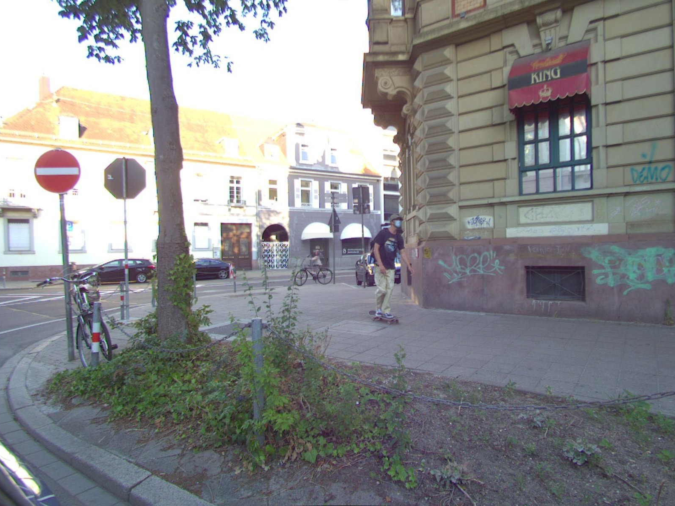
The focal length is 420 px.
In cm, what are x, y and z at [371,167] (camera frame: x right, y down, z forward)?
(331, -806, 4085)

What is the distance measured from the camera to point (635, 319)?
609 centimetres

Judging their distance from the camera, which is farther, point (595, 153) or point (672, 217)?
point (595, 153)

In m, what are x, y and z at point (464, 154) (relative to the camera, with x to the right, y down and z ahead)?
(2.37, -1.80, 7.80)

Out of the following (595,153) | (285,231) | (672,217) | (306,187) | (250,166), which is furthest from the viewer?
(306,187)

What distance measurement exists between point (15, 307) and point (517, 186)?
14.7 m

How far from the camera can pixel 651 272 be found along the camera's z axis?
6.04 meters

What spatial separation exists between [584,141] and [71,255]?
96.7 feet

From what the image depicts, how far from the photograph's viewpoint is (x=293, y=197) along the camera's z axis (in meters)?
35.6

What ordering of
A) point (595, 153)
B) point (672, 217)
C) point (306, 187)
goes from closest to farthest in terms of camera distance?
point (672, 217) < point (595, 153) < point (306, 187)

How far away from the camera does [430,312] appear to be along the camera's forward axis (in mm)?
7588

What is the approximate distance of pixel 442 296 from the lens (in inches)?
311

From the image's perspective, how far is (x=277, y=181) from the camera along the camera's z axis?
35.0 m

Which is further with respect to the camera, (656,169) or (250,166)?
(250,166)

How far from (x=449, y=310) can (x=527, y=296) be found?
135 cm

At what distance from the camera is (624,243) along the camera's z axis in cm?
620

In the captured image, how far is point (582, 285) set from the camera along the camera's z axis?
6687 mm

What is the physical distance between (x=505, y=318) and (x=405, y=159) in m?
5.57

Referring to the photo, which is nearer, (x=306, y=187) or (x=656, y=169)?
(x=656, y=169)

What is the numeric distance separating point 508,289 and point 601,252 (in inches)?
58.8

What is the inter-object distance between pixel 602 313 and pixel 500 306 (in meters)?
1.51

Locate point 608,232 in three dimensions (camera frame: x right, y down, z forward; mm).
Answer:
(4134, -310, 6336)

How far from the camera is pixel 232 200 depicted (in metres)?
33.1
